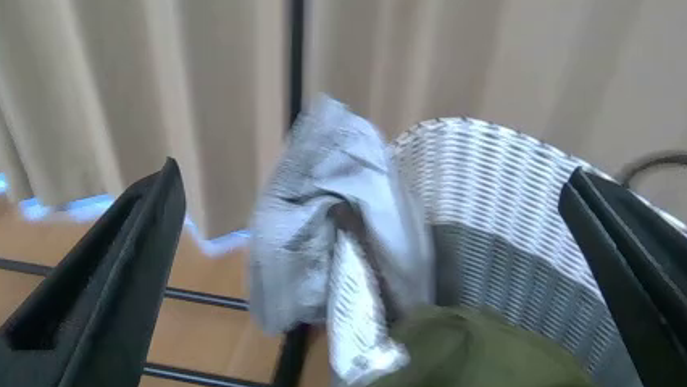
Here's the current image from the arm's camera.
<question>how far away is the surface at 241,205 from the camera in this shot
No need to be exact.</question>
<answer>~102 cm</answer>
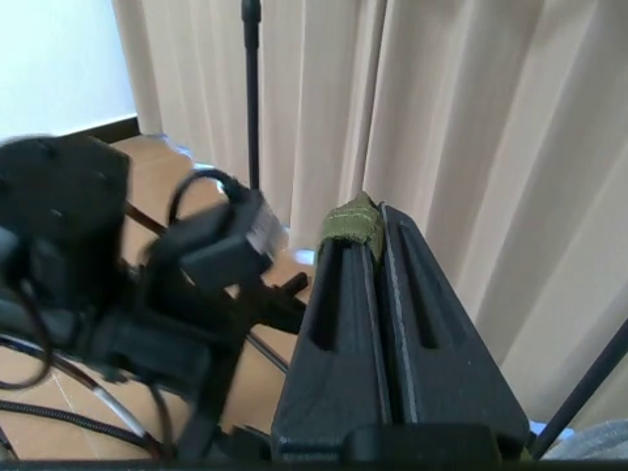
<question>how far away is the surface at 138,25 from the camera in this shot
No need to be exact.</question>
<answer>~132 cm</answer>
